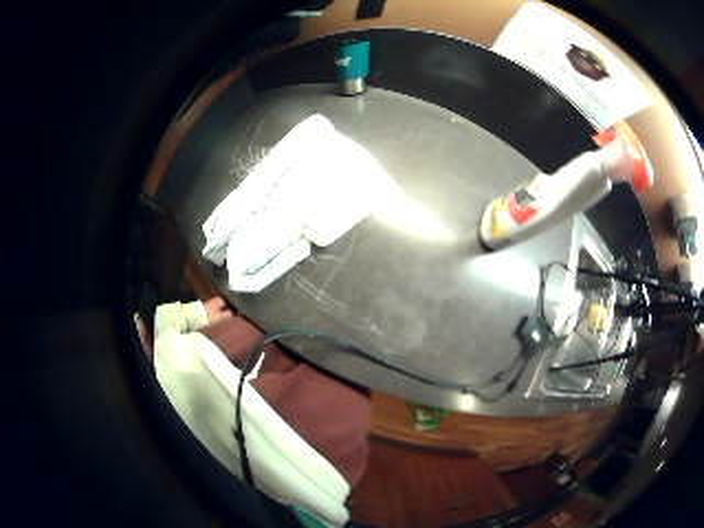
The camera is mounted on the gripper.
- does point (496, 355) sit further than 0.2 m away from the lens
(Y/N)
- Y.
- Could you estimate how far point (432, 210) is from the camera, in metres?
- 0.310 m.
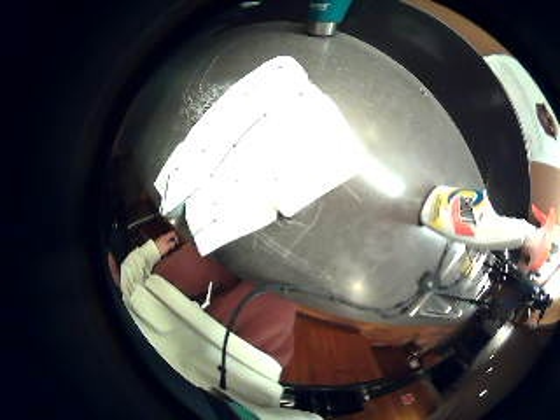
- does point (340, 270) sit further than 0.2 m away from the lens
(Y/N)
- Y.
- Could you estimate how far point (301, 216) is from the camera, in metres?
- 0.249 m.
